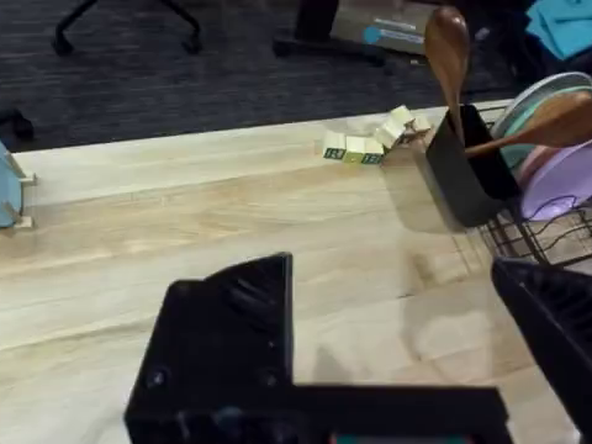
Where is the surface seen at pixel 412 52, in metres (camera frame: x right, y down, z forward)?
(0.555, -0.808, 2.153)

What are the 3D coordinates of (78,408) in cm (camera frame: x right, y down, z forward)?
(-24.6, 21.1, 50.3)

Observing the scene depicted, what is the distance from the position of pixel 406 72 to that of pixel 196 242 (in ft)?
5.91

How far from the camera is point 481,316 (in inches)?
25.41

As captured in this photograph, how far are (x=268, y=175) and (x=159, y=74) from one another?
54.22 inches

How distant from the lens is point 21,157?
626mm

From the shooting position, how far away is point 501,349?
0.63 meters

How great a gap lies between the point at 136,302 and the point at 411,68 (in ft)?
6.34

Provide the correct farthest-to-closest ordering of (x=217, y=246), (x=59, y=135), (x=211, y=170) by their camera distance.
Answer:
(x=59, y=135), (x=211, y=170), (x=217, y=246)

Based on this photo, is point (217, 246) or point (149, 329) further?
point (217, 246)

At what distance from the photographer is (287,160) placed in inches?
27.73

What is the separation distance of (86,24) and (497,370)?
2.02 meters

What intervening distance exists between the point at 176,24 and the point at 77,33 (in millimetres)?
412

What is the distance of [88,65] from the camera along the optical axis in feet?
5.92

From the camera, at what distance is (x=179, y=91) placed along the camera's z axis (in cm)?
182.5

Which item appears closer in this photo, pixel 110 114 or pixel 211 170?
pixel 211 170

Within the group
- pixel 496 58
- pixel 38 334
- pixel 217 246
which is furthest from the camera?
pixel 496 58

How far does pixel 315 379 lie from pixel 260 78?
1.61 m

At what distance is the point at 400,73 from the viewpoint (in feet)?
6.93

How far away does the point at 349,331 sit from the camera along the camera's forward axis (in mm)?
600

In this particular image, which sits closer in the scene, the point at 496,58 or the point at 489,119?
the point at 489,119

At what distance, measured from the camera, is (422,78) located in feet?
6.99

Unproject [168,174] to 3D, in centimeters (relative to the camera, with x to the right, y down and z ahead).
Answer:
(-18.6, -6.9, 65.5)
